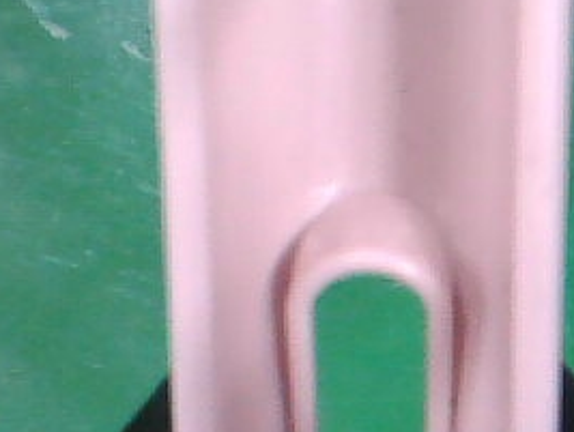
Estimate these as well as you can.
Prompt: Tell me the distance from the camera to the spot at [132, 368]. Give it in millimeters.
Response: 252 mm

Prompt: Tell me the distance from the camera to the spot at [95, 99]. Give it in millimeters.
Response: 206 mm

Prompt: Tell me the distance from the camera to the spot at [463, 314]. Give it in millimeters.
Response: 104 mm

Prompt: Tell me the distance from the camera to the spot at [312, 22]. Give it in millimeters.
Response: 105 mm

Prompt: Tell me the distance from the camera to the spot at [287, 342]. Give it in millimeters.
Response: 114 mm

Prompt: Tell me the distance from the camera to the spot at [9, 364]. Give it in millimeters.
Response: 258 mm

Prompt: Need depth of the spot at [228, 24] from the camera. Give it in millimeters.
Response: 99 mm

